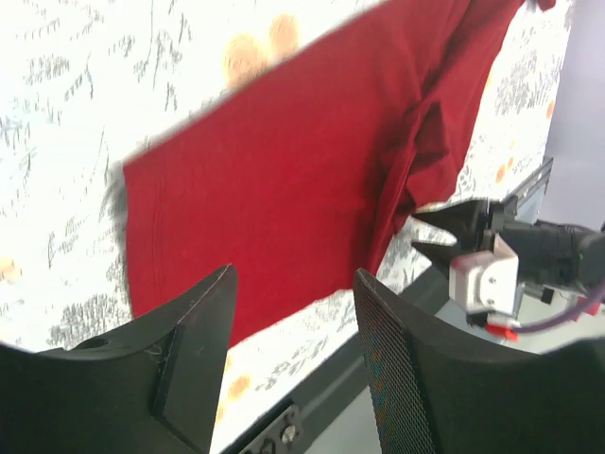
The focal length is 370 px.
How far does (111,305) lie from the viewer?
24.4cm

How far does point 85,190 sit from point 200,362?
159 millimetres

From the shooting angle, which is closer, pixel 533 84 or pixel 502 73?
pixel 502 73

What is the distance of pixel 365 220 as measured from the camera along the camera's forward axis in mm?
396

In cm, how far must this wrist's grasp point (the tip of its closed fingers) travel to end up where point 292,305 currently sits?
22.5

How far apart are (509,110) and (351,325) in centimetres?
43.9

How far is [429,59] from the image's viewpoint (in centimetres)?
37.3

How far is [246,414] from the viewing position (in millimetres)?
375

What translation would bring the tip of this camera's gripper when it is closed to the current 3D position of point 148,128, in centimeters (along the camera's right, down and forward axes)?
(-8.8, -8.0, 7.6)

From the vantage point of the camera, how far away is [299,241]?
34.3cm

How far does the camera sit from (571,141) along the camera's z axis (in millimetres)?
782

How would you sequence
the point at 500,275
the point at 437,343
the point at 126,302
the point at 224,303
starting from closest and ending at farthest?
the point at 437,343
the point at 224,303
the point at 126,302
the point at 500,275

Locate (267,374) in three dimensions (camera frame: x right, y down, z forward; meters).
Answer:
(-0.028, 0.146, 0.376)

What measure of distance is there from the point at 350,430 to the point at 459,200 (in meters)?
0.39

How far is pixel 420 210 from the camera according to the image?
16.87 inches

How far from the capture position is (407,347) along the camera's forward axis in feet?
0.25

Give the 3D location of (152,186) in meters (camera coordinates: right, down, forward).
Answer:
(-0.090, -0.028, 0.235)

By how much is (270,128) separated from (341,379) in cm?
35.0

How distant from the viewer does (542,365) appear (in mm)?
40

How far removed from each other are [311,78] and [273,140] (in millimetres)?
59

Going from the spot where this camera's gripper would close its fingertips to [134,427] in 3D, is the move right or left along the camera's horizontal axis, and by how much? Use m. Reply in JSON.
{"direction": "left", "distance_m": 0.027}

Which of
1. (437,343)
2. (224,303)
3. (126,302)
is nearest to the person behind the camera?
(437,343)

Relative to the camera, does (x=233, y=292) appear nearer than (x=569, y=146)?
Yes

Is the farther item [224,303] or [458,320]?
[458,320]

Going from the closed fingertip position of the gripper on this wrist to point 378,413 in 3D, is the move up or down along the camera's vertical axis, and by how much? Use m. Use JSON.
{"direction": "down", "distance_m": 0.032}

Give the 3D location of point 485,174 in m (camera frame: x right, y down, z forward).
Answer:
(0.314, -0.092, 0.607)

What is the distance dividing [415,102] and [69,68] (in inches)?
12.04
